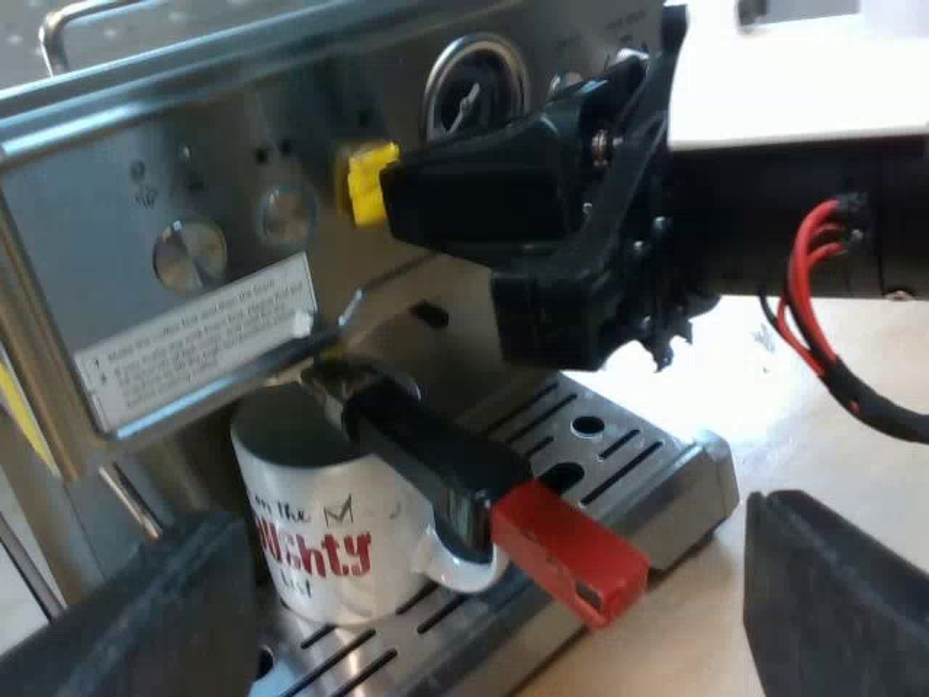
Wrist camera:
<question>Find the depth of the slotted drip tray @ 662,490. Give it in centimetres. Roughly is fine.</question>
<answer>Approx. 46 centimetres.</answer>
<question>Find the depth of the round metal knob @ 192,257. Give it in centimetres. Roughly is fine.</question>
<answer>Approx. 23 centimetres.</answer>
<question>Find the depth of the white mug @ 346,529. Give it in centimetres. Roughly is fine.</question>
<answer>Approx. 36 centimetres.</answer>
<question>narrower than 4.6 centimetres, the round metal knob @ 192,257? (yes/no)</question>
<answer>Yes.</answer>
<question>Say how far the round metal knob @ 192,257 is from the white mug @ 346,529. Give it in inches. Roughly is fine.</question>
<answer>Approx. 6 inches.</answer>
